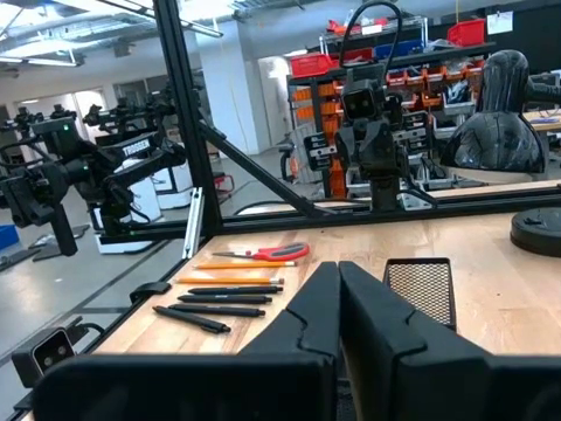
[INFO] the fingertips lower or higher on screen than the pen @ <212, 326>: higher
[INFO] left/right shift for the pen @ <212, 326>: 115 millimetres to the left
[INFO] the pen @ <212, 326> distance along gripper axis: 279 millimetres
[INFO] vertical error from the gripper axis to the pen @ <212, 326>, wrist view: 231 millimetres down
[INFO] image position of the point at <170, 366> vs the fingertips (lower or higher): lower
